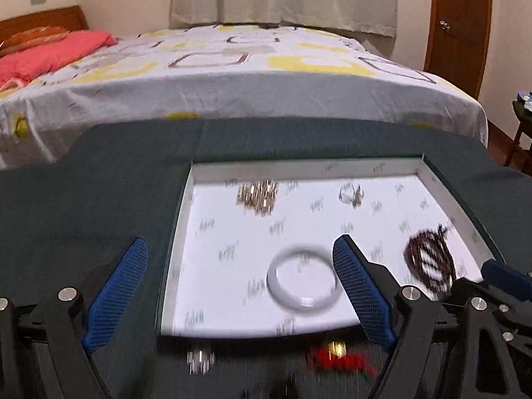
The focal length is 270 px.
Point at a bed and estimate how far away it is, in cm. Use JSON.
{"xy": [223, 81], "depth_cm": 55.5}
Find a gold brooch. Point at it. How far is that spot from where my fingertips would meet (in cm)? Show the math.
Where the fingertips would meet: at (240, 238), depth ≈ 13.1 cm
Gold brooch: at (258, 196), depth ≈ 30.2 cm
Ahead = object depth - fingertip depth = 30.2 - 13.1 = 17.1 cm
Right of the fingertips ≈ 2.0 cm
Down from the fingertips ≈ -0.4 cm
Distance = √(ahead² + right² + down²) = √(17.1² + 2.0² + (-0.4)²) = 17.2 cm
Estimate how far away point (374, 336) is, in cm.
6.3
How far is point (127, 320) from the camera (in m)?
0.182
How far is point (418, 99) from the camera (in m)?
0.518
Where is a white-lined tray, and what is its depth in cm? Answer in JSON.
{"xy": [180, 236], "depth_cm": 24.7}
